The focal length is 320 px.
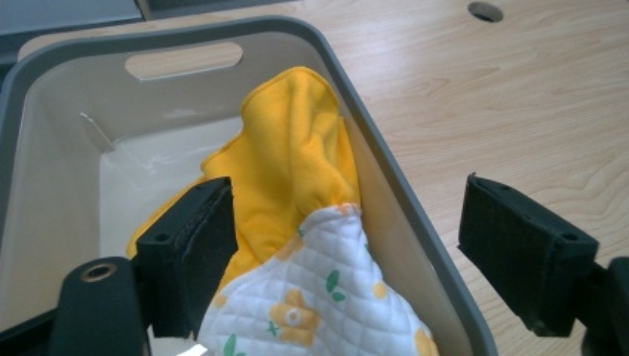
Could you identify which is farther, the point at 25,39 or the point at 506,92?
the point at 25,39

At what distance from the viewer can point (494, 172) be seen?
289 mm

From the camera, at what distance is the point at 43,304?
0.517 feet

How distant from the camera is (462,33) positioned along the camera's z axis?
1.326 ft

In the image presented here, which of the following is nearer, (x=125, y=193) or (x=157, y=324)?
(x=157, y=324)

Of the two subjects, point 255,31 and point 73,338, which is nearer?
point 73,338

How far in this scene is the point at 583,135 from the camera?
324 millimetres

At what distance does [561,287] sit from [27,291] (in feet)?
0.677

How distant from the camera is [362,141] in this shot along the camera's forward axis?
196mm

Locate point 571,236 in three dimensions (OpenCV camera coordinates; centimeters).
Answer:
(5.4, 1.2, 6.7)

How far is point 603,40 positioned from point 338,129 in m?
0.446

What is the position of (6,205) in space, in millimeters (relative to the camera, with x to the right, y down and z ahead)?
(-149, 13, 154)

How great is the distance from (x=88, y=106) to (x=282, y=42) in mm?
151

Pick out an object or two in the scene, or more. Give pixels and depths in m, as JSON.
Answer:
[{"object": "yellow terry cloth", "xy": [297, 162], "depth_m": 0.153}]

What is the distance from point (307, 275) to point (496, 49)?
380mm

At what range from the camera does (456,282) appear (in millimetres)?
142

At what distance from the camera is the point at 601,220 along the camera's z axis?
271 mm

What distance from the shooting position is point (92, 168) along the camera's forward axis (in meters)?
0.246
